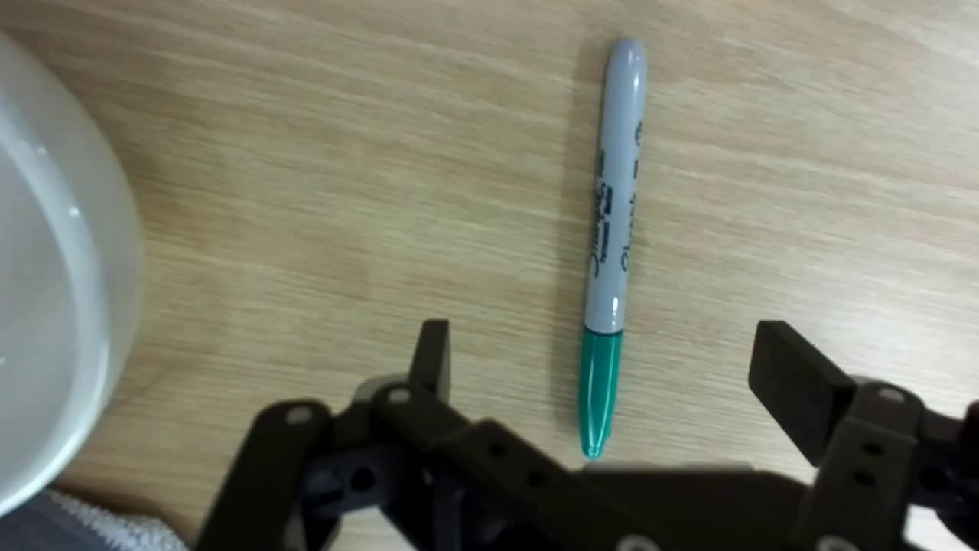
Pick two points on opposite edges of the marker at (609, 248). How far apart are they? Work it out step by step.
True size ≈ 1.1 cm
Endpoints: (591, 247), (629, 250)
Apparent size = √((629 − 591)² + (250 − 247)²) = 38 px
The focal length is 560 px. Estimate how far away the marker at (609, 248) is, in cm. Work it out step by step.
Depth = focal length × true size / apparent size = 560 × 1.1 / 38 = 16.2 cm
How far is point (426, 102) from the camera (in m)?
0.152
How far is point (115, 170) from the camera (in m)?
0.119
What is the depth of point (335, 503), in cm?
11.2
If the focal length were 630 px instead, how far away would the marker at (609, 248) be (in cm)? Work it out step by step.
Depth = focal length × true size / apparent size = 630 × 1.1 / 38 = 18.2 cm
